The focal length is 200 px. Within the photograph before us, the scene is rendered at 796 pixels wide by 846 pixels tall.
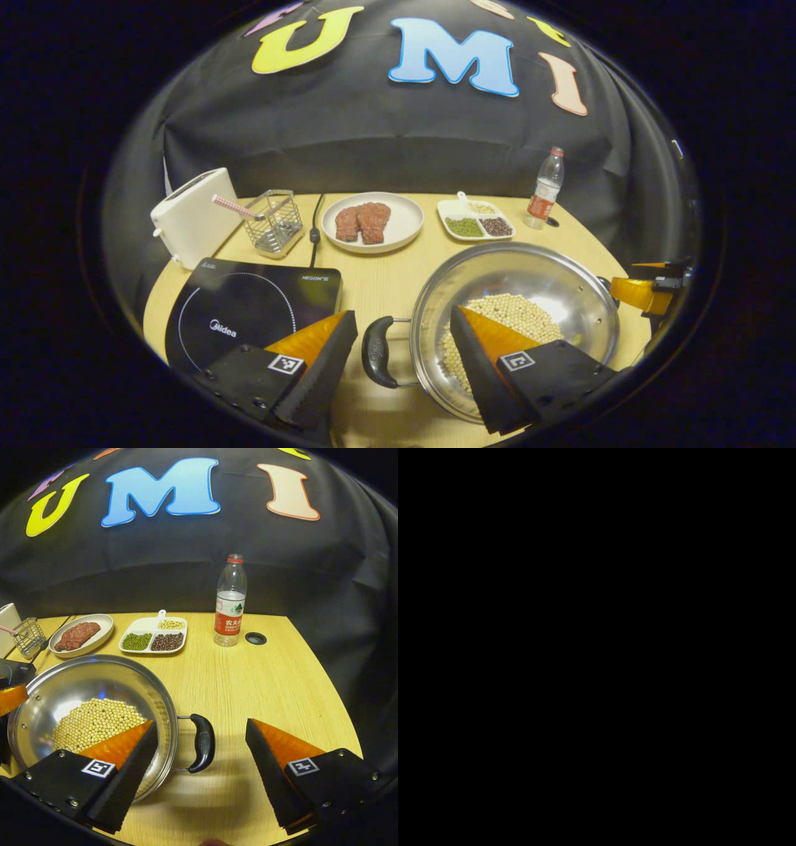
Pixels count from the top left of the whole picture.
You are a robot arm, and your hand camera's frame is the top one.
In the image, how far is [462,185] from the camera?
52.1 centimetres

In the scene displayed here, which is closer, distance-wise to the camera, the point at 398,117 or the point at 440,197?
the point at 398,117

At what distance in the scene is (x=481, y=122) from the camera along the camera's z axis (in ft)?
1.370

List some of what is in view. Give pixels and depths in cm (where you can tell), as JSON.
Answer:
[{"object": "black induction cooktop", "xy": [248, 305]}, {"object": "steel pot", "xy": [563, 280], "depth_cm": 20.1}, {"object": "white toaster", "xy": [189, 214]}, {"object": "wire basket", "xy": [273, 218]}]

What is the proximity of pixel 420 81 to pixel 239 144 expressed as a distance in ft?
1.773

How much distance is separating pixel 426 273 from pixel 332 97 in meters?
0.494

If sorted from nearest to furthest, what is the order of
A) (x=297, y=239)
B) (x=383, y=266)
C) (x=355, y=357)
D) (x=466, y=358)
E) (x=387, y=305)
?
(x=466, y=358), (x=355, y=357), (x=387, y=305), (x=383, y=266), (x=297, y=239)

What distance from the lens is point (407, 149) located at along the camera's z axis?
467 mm

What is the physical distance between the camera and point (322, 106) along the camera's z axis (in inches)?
15.01

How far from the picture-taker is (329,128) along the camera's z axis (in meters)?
0.422

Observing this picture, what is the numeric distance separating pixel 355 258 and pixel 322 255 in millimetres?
63

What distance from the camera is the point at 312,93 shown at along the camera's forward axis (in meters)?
0.353

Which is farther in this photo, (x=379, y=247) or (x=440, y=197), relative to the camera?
(x=440, y=197)

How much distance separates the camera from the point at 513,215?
1.466ft

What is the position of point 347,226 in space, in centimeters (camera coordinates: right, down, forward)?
(-10.2, 0.0, 38.5)

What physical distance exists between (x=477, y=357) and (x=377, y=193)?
1.449 feet

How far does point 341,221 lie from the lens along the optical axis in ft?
1.334

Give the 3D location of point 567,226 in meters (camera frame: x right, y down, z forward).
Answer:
(0.471, -0.002, 0.406)
